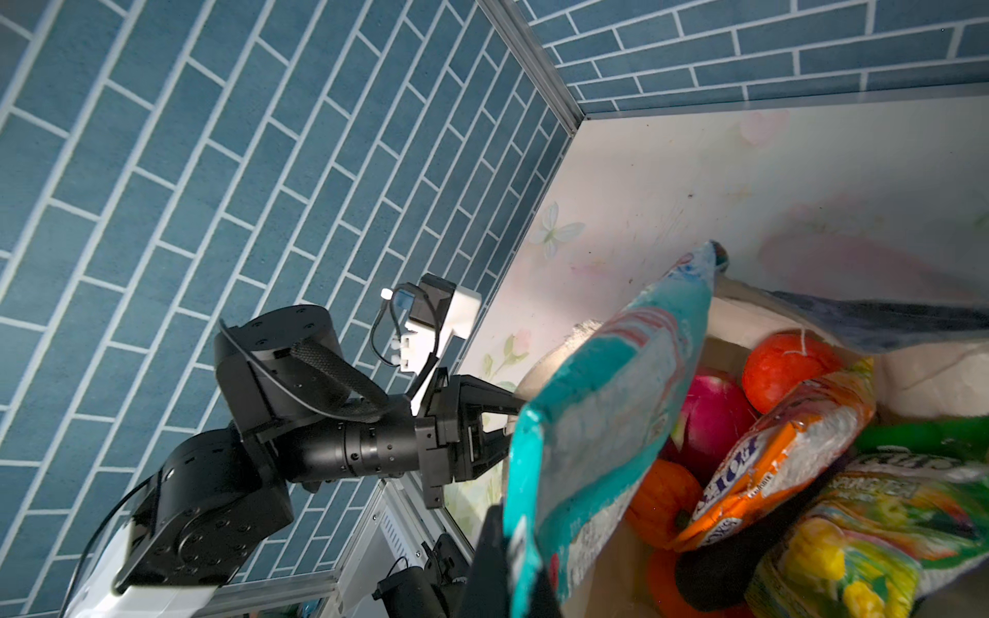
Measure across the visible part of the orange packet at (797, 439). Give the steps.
Actual size: about 18.1 cm
Edges: (676, 550), (872, 371)
Size in the image = sqrt((872 - 676)^2 + (550 - 371)^2) = 265 px
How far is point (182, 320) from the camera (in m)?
0.44
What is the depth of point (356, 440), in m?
0.25
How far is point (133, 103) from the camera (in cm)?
36.5
